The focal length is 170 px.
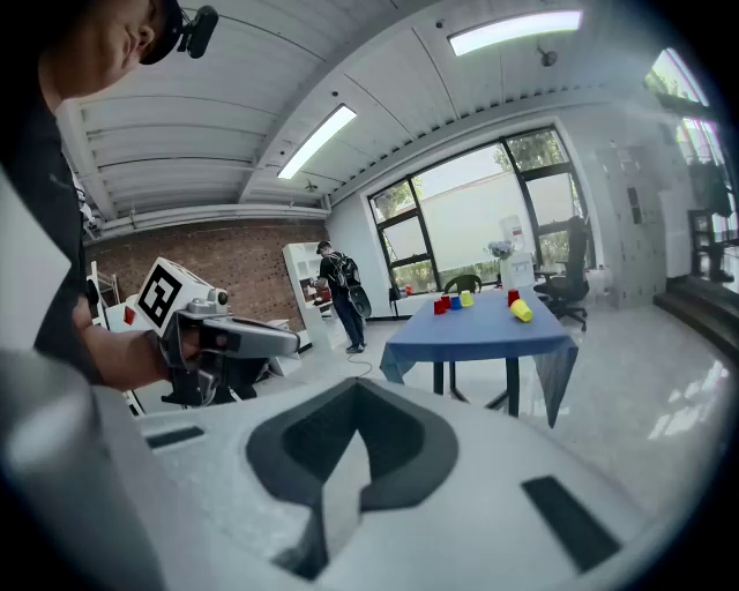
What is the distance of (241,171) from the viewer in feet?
5.938

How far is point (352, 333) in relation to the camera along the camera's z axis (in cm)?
248.1

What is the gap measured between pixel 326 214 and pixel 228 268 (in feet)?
7.196

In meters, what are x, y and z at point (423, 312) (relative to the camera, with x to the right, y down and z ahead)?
(0.402, 0.107, 1.063)

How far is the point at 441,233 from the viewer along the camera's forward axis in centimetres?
276.4

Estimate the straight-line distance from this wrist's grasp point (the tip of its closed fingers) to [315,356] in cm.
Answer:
289.5

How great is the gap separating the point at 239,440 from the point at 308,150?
224.7 centimetres

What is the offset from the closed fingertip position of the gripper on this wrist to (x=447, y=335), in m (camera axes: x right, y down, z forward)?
(0.364, 0.110, 0.549)

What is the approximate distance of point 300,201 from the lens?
3.295m

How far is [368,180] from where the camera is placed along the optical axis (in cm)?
285.8

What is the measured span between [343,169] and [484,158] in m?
2.354

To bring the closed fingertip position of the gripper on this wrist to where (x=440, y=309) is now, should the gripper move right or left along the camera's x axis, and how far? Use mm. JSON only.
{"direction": "right", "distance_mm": 458}

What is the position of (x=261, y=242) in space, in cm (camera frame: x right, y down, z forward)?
(-168.5, -90.3, 270.6)

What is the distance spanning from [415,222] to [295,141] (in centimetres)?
231.5

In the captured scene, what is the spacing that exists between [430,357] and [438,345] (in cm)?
6.1

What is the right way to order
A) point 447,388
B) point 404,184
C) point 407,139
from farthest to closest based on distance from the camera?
1. point 404,184
2. point 407,139
3. point 447,388

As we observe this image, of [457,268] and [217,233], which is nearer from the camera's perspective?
[217,233]

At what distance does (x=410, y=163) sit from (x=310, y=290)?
9.294 ft

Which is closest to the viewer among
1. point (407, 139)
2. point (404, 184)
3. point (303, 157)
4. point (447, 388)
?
point (447, 388)

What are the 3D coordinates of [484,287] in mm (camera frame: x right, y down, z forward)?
(1969, -117, 2410)

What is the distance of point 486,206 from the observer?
7.234 feet

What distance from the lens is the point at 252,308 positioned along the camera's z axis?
2494 millimetres

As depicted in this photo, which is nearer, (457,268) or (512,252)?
(512,252)

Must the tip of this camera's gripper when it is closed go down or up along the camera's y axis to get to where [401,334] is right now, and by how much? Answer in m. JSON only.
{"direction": "down", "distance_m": 0.137}

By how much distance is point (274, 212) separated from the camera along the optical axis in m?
2.652

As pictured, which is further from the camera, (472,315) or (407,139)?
(407,139)

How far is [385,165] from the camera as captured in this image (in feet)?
8.439
